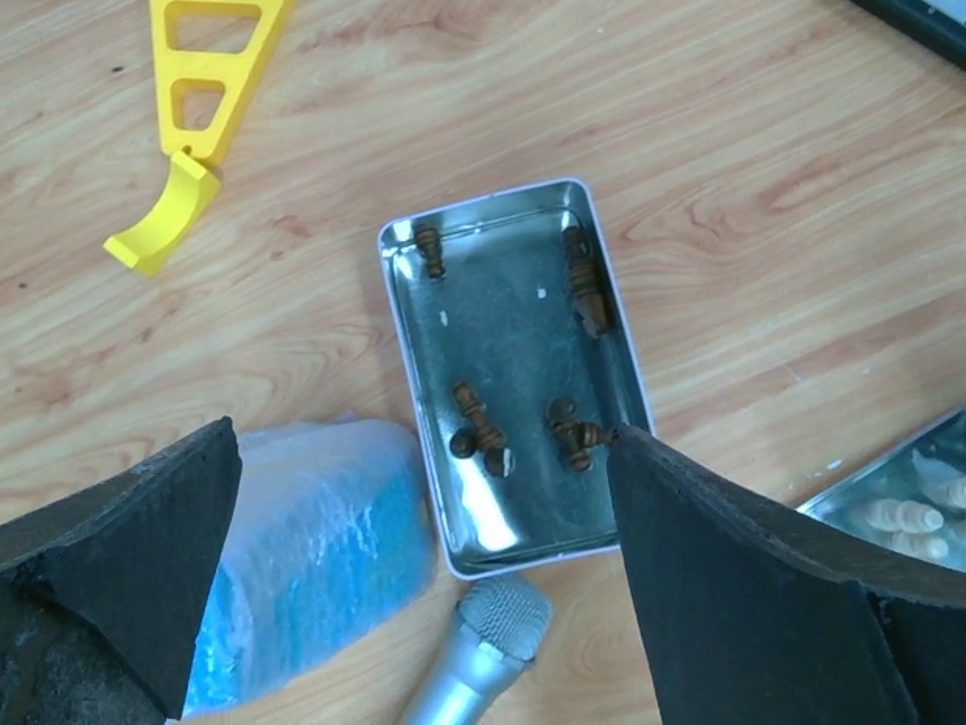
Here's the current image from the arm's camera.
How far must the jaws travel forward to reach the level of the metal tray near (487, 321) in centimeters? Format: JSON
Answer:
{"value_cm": 18.5}
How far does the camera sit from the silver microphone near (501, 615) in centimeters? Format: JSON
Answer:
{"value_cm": 33.2}
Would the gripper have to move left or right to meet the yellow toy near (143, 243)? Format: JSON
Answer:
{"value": "left"}
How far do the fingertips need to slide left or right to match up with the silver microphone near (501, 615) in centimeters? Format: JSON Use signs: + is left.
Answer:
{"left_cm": -3.7}
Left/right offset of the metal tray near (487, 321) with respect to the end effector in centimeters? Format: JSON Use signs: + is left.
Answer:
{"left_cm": -3.5}
